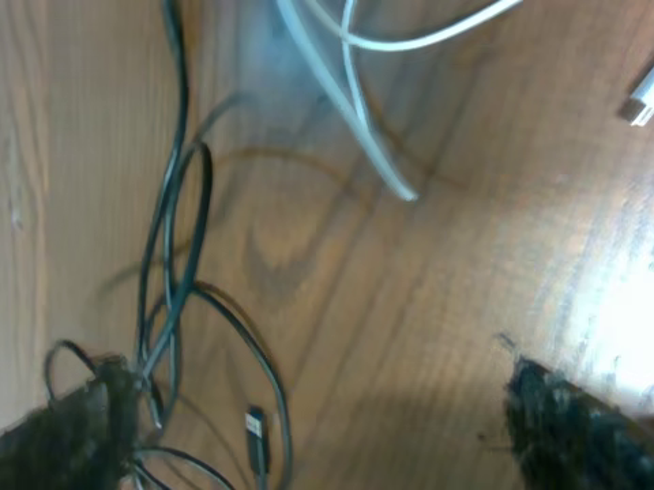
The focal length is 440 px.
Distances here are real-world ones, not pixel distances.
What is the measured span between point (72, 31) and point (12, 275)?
0.23 metres

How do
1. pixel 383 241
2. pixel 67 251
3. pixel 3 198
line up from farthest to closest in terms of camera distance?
pixel 3 198, pixel 67 251, pixel 383 241

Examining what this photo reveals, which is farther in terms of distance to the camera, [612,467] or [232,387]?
[232,387]

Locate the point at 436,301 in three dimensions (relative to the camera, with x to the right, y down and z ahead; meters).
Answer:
(0.048, 0.025, 0.195)

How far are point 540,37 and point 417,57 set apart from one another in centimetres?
4.3

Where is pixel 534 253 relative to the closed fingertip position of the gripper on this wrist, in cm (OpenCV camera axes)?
(8.3, -3.1, 7.6)

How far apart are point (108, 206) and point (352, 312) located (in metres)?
0.18

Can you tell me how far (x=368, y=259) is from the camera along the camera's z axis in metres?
0.21

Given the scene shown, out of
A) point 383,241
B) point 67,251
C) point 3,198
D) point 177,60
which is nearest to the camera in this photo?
point 383,241

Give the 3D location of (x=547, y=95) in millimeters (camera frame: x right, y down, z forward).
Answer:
(77, -52, 156)

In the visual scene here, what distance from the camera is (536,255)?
17.1cm

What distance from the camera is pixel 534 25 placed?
15.2 centimetres

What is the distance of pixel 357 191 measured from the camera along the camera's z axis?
0.20 meters

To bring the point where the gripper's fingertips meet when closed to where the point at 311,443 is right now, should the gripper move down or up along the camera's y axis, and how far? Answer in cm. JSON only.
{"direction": "down", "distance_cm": 8.0}

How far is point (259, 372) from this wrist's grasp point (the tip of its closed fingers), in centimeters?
17.3

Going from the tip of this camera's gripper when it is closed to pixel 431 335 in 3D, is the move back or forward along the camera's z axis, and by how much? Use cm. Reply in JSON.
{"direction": "forward", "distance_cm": 10.6}

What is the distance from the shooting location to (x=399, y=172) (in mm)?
188

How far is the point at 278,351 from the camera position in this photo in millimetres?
248

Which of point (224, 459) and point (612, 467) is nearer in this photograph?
point (612, 467)

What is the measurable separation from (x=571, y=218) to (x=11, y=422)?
557 millimetres

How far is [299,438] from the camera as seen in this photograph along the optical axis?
10.16 inches

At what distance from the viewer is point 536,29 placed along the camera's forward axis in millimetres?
152

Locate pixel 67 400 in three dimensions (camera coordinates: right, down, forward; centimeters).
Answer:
(-4.4, 2.7, 7.4)

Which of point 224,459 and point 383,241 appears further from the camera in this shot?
point 224,459

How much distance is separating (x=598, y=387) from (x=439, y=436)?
7.4 centimetres

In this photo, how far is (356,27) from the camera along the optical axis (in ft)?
0.59

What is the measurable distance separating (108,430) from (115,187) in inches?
9.11
